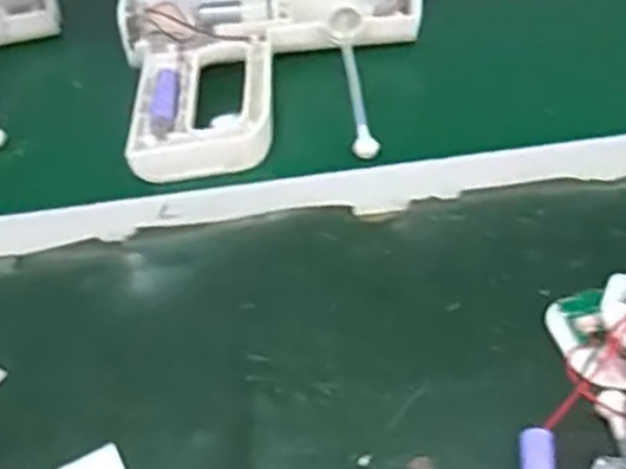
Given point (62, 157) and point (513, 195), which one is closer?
point (513, 195)

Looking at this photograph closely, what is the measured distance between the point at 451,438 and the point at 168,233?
19.7 centimetres

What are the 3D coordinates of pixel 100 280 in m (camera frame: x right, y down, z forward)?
(-0.116, 0.025, 0.465)

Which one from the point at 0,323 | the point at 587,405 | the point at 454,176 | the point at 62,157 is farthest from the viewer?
the point at 62,157

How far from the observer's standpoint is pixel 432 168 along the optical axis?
19.71 inches

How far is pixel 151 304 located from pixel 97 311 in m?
0.029

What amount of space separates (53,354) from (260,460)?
13.2cm

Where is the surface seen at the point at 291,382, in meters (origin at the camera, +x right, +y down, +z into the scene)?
(-0.010, 0.071, 0.405)

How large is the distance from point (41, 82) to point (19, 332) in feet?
0.863

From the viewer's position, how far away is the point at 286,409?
1.294 feet

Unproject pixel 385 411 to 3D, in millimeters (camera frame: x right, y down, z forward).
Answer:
(35, 84, 398)

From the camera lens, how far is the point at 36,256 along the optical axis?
480 millimetres

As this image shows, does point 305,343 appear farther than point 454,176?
No

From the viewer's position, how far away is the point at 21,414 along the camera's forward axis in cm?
42.2

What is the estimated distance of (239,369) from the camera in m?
0.410

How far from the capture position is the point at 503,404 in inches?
15.69

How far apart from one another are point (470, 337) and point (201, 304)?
0.142m

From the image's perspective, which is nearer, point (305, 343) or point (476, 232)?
point (305, 343)

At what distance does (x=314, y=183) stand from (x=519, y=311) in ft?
0.473

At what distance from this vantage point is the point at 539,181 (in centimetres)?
49.1

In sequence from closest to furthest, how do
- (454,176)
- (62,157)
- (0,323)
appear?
1. (0,323)
2. (454,176)
3. (62,157)

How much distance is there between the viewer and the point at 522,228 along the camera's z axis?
1.546ft

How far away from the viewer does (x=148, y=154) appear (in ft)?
1.691
